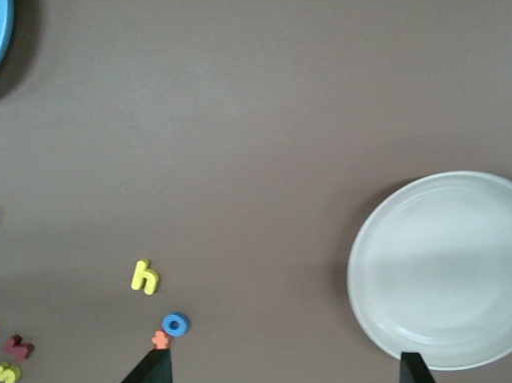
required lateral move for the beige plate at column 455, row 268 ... Right.
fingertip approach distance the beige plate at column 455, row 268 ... 0.219m.
